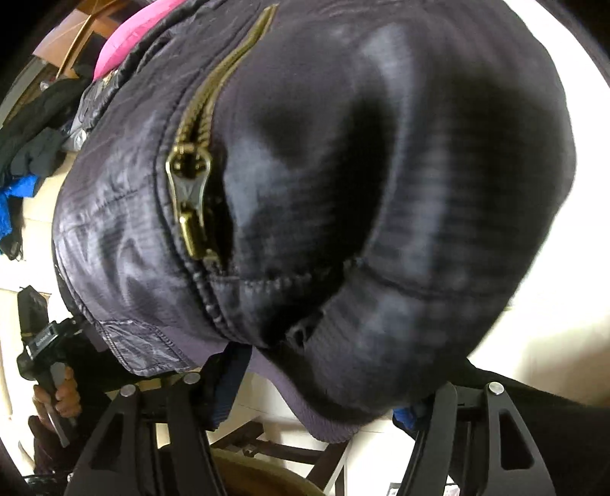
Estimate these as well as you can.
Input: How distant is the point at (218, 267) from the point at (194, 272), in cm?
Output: 0.9
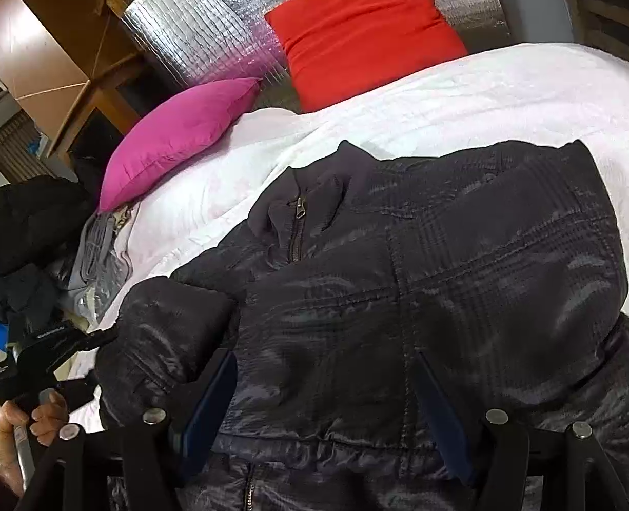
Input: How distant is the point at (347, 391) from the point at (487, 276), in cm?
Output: 10.0
